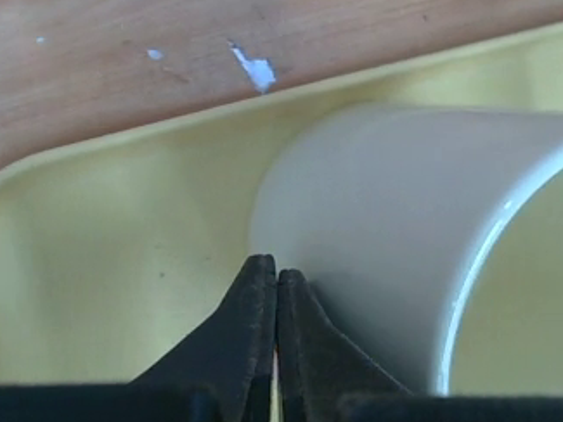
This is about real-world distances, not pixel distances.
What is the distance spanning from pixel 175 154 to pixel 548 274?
0.326 feet

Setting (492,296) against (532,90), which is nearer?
(492,296)

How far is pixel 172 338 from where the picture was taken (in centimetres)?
18.7

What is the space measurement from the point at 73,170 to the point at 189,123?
0.102 ft

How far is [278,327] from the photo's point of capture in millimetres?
106

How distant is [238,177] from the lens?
0.186 meters

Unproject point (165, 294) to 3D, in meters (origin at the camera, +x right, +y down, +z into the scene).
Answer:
(-0.032, 0.023, 0.184)

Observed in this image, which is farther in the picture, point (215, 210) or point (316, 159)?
point (215, 210)

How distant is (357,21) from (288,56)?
0.93 inches

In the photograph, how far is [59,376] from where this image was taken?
17.8 cm

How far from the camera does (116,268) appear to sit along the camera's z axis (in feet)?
0.585

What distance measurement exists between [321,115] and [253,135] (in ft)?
0.067

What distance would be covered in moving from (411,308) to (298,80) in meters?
0.096

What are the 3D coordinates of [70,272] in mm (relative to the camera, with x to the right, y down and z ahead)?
(-54, 16, 174)

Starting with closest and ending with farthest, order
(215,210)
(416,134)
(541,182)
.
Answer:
(541,182)
(416,134)
(215,210)

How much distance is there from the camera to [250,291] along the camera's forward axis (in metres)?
0.121

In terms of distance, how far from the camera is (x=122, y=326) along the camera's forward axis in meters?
0.182

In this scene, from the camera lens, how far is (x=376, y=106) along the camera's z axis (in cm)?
18.5

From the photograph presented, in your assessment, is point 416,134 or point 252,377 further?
point 416,134

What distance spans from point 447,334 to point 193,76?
0.105m

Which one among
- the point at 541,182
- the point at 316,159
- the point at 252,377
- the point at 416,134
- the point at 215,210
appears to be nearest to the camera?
the point at 252,377

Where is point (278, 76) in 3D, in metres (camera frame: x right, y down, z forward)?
(-0.001, -0.037, 0.188)

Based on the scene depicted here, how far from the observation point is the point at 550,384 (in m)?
0.165
